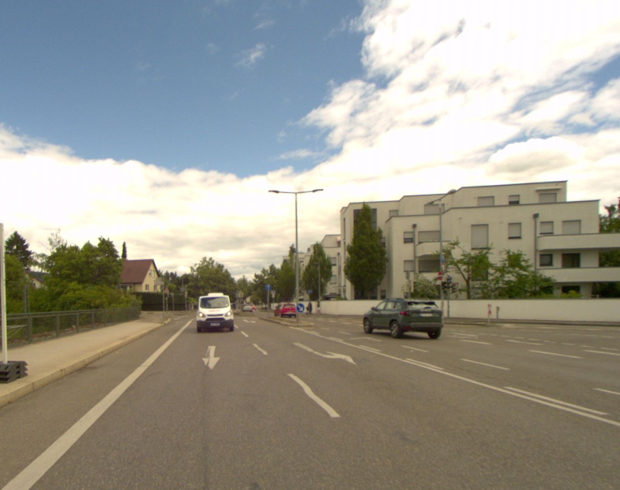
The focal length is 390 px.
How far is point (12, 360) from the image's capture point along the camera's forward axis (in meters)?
8.77

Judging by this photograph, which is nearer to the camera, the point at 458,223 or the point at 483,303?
the point at 483,303

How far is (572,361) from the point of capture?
1216 cm

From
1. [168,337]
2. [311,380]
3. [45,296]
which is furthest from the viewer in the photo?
[45,296]

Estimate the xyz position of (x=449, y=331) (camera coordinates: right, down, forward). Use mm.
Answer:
(4713, 3202, 15076)

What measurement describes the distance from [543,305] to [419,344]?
21.7 meters

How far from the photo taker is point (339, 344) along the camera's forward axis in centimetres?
1448

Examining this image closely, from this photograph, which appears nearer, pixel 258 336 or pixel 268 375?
pixel 268 375

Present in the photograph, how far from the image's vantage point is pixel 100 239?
130 ft

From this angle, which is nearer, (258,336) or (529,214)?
(258,336)

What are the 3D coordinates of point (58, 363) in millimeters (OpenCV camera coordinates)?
(-6532, 3005, 8572)

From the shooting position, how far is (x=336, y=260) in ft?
213

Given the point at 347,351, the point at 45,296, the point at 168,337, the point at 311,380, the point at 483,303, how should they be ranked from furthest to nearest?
the point at 45,296
the point at 483,303
the point at 168,337
the point at 347,351
the point at 311,380

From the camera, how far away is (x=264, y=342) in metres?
15.1

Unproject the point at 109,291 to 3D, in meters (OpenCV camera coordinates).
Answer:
(-20.14, 4.31, 35.11)

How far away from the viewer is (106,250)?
39.2 meters

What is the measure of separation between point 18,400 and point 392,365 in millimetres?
8410

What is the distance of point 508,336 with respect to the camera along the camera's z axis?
2007 centimetres

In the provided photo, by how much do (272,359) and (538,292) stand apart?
112 feet

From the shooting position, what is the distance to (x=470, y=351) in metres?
13.7

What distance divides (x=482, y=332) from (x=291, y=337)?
10.7 meters

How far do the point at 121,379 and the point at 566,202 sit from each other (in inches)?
1746

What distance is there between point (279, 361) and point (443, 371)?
154 inches
